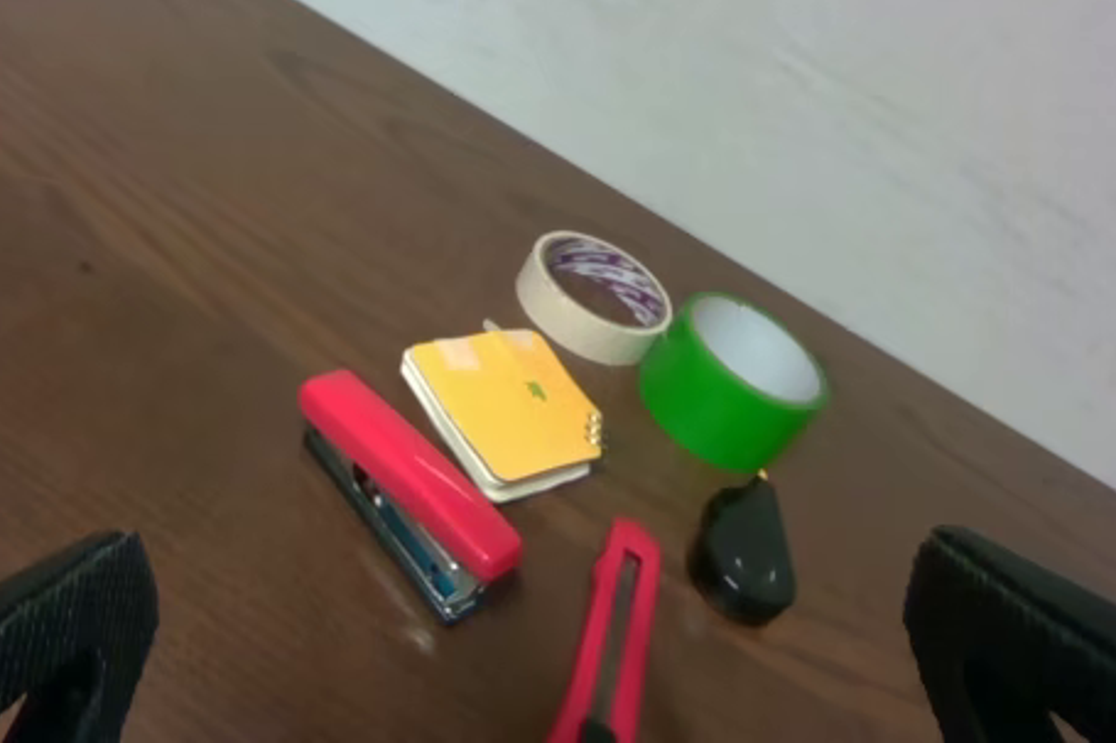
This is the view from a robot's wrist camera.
The z-distance from the camera to the tape roll at (732, 376) is 0.384 m.
The width across the tape roll at (732, 376) works out to 0.080 m.
